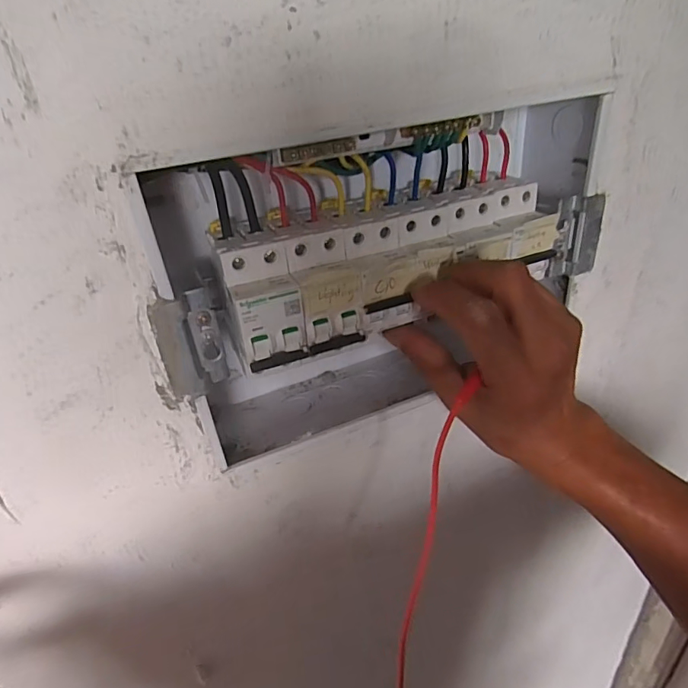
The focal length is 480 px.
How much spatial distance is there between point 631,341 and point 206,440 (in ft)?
1.206

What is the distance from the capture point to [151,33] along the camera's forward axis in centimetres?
18.9

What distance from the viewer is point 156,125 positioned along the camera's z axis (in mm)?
203

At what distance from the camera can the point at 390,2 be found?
22.1 cm

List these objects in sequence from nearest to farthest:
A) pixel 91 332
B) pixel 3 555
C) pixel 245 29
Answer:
pixel 245 29 < pixel 91 332 < pixel 3 555

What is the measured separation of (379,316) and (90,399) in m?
0.165

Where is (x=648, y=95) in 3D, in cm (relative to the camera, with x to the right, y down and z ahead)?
(19.4, -15.8, 30.5)

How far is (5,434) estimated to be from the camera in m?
0.234

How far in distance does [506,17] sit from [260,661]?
1.661 feet

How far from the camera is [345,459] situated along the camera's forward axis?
1.124ft

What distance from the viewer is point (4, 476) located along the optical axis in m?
0.242

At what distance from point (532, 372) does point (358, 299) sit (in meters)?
0.104

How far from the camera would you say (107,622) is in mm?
314

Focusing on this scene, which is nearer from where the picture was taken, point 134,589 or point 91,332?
point 91,332

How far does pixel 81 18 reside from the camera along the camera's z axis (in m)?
0.179

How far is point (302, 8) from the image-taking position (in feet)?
0.681

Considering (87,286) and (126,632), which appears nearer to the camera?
(87,286)

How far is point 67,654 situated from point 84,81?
0.338m

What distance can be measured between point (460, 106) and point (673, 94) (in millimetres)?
170

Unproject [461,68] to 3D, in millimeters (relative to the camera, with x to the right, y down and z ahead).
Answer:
(61, -142, 247)

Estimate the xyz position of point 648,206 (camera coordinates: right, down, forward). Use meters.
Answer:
(0.224, -0.101, 0.353)

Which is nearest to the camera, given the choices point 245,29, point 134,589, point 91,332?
point 245,29
